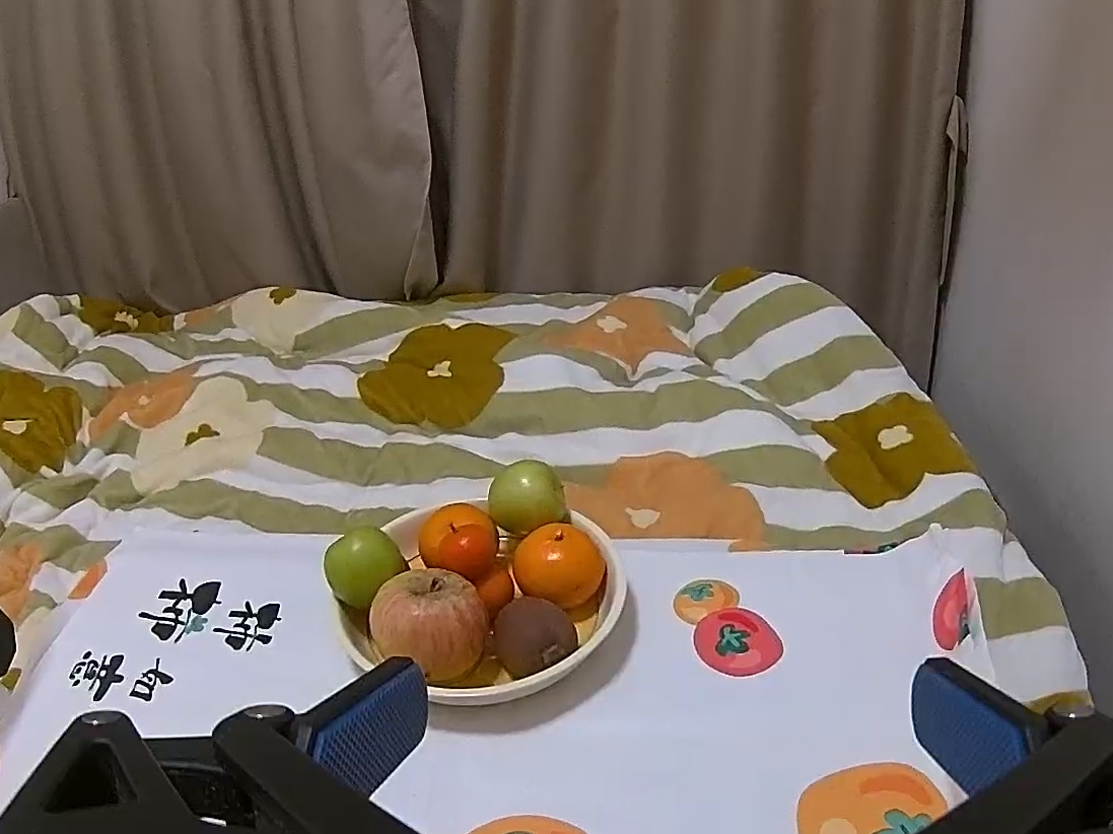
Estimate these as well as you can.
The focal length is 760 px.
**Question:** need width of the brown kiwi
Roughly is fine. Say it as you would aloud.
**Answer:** Five centimetres.

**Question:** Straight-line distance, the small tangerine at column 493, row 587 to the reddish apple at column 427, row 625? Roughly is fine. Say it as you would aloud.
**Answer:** Seven centimetres.

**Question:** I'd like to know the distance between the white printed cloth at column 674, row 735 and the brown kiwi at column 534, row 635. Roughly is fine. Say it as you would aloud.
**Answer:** Ten centimetres.

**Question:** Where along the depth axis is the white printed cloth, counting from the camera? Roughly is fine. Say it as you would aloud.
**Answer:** Forty-three centimetres.

